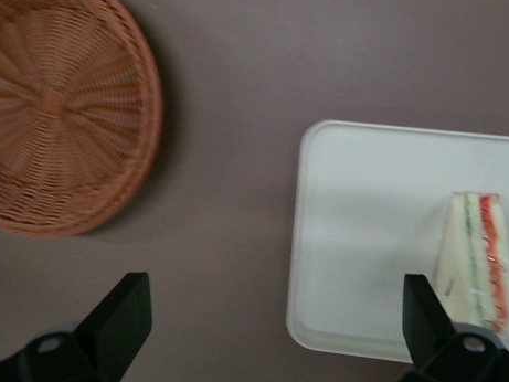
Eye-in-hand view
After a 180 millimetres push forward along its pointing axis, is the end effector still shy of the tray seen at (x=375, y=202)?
yes
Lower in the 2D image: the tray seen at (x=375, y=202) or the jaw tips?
the jaw tips
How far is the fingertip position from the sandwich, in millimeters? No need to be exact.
318 millimetres
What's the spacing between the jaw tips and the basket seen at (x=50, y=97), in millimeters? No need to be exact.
449 millimetres
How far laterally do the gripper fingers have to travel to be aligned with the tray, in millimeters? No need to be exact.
right 85 millimetres
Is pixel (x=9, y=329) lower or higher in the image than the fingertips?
lower
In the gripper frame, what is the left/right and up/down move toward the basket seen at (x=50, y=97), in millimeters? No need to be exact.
left 288 millimetres; up 47 millimetres
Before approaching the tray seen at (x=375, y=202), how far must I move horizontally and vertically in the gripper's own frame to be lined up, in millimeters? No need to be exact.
right 85 millimetres; down 67 millimetres
